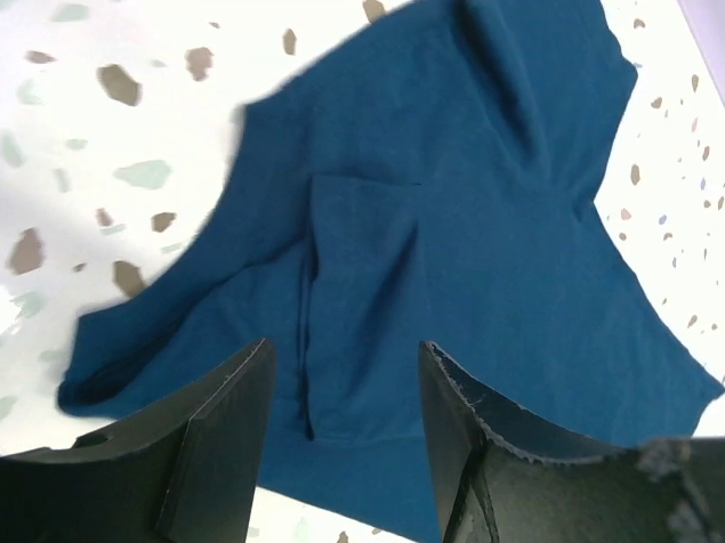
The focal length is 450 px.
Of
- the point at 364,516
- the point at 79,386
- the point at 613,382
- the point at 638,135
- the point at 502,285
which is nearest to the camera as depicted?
the point at 79,386

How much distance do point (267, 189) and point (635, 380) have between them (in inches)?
17.02

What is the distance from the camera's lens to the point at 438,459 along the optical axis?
10.6cm

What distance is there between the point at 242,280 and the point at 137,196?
6.5 centimetres

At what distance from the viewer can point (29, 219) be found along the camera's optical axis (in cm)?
19.8

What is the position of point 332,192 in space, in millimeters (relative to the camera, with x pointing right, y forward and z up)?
(-17, 249, 44)

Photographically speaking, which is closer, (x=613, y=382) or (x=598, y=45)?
(x=598, y=45)

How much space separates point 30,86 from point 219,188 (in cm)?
8.8

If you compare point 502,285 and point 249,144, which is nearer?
point 249,144

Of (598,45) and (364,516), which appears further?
(598,45)

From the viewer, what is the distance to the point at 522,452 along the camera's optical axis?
0.061 meters

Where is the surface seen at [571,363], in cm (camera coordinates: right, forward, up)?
(19.0, 40.0, -8.4)

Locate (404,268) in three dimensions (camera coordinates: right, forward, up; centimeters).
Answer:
(2.7, 28.1, 0.2)

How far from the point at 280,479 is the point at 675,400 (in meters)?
0.481

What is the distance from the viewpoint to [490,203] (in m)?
0.322

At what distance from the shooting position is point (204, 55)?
0.222m

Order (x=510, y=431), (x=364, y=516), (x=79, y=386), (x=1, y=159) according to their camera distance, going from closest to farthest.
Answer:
(x=510, y=431)
(x=1, y=159)
(x=79, y=386)
(x=364, y=516)

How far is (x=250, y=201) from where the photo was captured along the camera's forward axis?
24.0 centimetres

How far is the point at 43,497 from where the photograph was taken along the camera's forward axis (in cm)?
4.7

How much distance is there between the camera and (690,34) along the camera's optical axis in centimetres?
42.0

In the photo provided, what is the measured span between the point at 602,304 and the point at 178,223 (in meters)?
0.370

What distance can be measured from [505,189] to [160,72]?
0.771ft

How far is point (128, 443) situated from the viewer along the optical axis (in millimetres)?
68
